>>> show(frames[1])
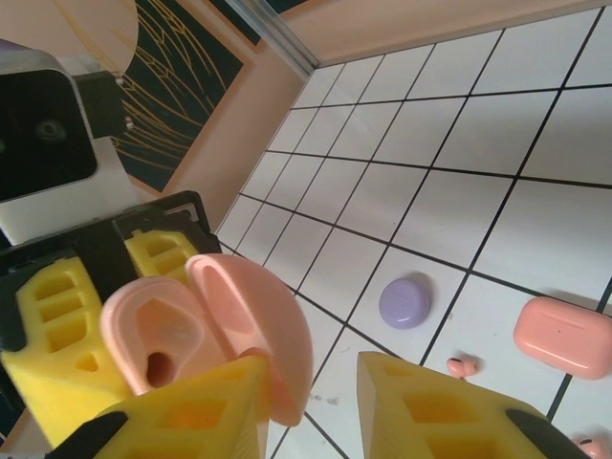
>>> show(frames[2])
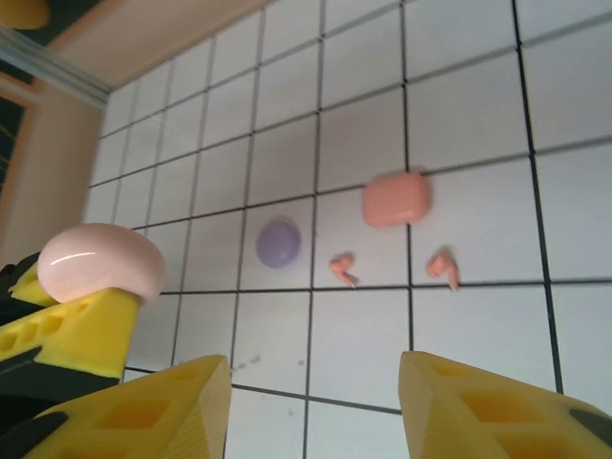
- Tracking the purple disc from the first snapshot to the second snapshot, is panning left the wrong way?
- no
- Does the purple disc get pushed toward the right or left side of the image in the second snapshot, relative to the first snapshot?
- left
